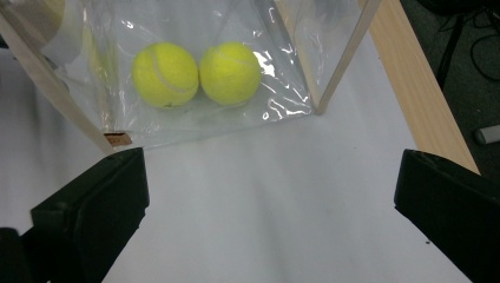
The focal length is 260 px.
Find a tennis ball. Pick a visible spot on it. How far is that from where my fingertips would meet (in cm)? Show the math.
Where the fingertips would meet: pixel (269, 156), depth ≈ 11.2 cm
Tennis ball: pixel (164, 65), depth ≈ 24.2 cm
Forward = object depth - fingertip depth = 24.2 - 11.2 = 13.0 cm
Right of the fingertips ≈ -8.9 cm
Down from the fingertips ≈ -7.8 cm
Straight-line distance = √(forward² + right² + down²) = √(13.0² + (-8.9)² + (-7.8)²) = 17.6 cm
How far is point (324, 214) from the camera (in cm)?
28.8
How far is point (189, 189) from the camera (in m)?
0.274
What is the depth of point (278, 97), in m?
0.319
